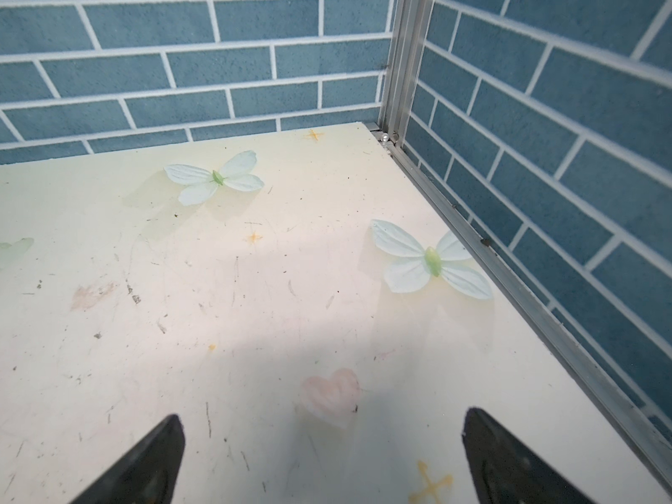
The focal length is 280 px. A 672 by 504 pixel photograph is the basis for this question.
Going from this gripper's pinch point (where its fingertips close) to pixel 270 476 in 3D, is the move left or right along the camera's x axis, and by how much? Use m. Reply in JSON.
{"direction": "left", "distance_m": 0.029}

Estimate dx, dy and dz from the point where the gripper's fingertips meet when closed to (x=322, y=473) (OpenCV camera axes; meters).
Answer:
(-0.001, 0.057, 0.055)

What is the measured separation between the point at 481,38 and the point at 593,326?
276mm

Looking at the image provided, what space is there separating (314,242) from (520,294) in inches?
7.93

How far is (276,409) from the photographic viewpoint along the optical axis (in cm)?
16.6

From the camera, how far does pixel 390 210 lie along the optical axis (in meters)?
0.30

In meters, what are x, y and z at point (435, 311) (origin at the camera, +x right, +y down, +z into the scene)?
(0.076, 0.043, 0.221)

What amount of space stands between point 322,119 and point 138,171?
26.2cm

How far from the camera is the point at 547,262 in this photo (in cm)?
27.8

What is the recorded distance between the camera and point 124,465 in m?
0.07

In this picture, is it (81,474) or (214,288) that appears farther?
(214,288)

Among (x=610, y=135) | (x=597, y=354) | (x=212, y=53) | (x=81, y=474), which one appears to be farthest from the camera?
(x=212, y=53)

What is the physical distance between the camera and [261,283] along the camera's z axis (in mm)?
227

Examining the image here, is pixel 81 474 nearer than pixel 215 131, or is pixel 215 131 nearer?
pixel 81 474

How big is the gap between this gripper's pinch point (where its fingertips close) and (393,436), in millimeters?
92

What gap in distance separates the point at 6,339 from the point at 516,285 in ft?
1.40

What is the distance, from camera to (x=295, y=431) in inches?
6.26

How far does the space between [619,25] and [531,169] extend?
0.330 ft

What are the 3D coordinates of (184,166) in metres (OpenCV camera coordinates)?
(-0.180, -0.095, 0.328)

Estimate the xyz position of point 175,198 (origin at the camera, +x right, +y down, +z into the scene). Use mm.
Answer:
(-169, -52, 290)

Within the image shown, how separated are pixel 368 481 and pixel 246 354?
99 millimetres

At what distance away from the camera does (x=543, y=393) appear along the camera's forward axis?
18.6 centimetres

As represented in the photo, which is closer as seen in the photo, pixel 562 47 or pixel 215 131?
pixel 562 47

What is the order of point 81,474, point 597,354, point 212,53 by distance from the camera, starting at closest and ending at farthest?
1. point 81,474
2. point 597,354
3. point 212,53

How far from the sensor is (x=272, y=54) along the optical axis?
362 millimetres

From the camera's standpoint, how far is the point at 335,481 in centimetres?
14.5

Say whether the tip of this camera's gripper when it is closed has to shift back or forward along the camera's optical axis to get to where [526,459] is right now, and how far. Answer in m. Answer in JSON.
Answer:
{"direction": "back", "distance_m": 0.021}
